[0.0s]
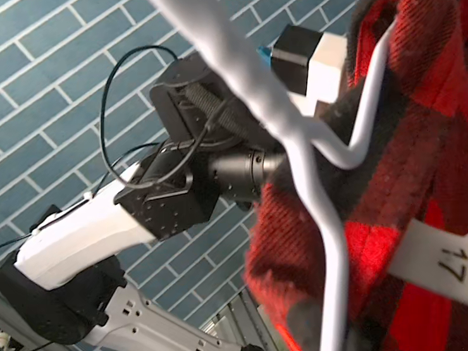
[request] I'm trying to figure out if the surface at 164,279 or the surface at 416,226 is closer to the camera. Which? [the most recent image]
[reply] the surface at 416,226
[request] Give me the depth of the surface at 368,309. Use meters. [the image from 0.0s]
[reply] approx. 0.087 meters
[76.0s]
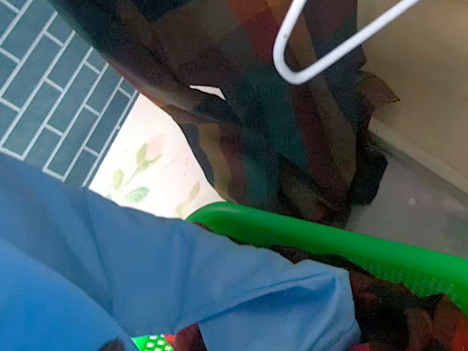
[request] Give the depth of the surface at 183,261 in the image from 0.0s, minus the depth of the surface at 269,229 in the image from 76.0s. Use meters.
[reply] 0.445 meters
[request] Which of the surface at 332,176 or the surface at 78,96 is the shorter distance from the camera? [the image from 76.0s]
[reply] the surface at 332,176
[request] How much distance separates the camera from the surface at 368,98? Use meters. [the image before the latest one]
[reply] approx. 0.100 meters
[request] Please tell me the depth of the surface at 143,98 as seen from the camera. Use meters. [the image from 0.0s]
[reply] approx. 0.774 meters
